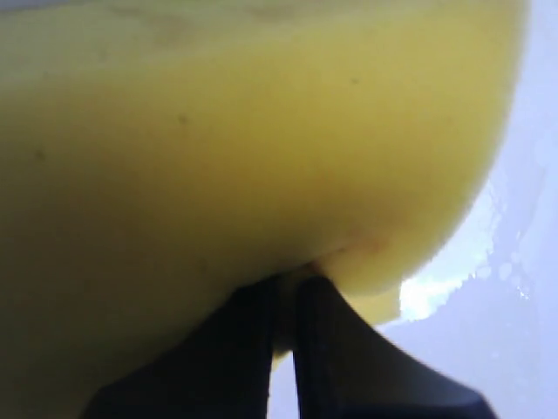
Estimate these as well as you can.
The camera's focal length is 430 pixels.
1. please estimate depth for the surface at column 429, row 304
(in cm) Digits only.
16.9
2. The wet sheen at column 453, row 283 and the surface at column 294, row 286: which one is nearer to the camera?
surface at column 294, row 286
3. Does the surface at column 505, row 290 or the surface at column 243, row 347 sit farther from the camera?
surface at column 505, row 290
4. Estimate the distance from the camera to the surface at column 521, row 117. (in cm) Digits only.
14.6
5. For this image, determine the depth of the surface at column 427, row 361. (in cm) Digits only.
18.0
